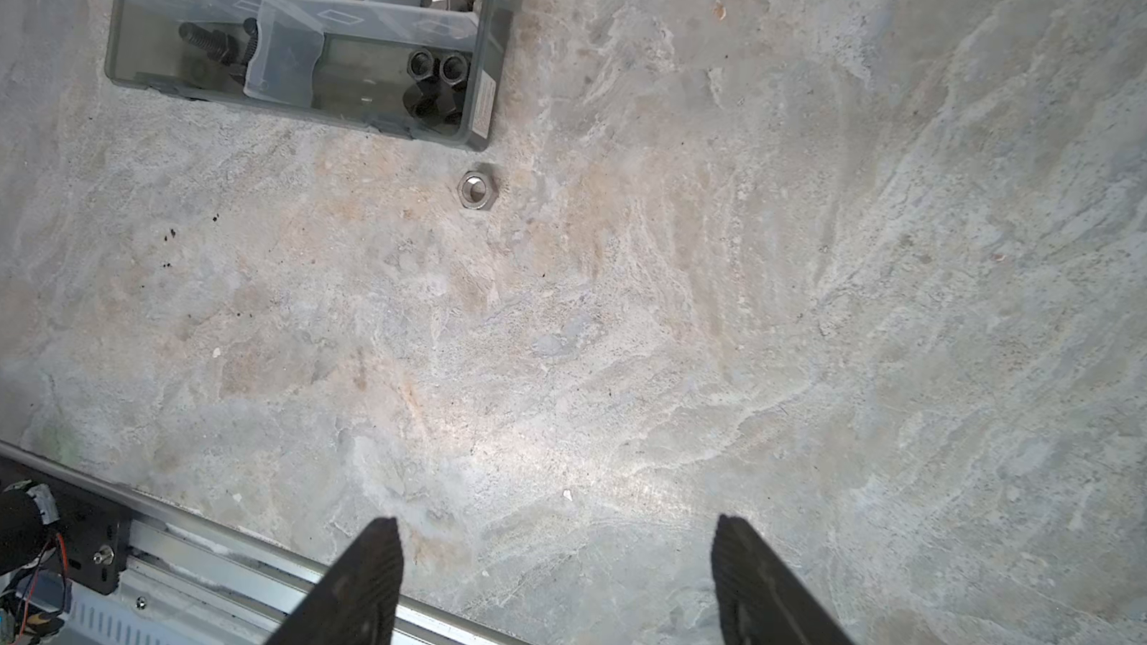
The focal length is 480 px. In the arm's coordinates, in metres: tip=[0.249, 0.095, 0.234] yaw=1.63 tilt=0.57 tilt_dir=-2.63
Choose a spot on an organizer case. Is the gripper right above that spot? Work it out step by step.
Organizer case: pixel (496, 30)
Where the gripper would land: (640, 367)
Offset right in the picture ≈ -0.087 m
Offset up in the picture ≈ 0.202 m
Picture right, in the arm's axes = (cos(yaw), sin(yaw)) = (cos(1.63), sin(1.63)) = (-0.059, 0.998)
Picture up, in the arm's axes = (-sin(yaw), cos(yaw)) = (-0.998, -0.059)
Move = offset right * picture right + offset up * picture up = -0.087 * (-0.059, 0.998) + 0.202 * (-0.998, -0.059) = (-0.196, -0.099) m
Target = tip + move = (0.249, 0.095) + (-0.196, -0.099) = (0.053, -0.004) m
Distance to move = sqrt((-0.196)^2 + (-0.099)^2) = 0.220 m
Lined up (within 0.02 m)? 0.220 >= 0.02, so no
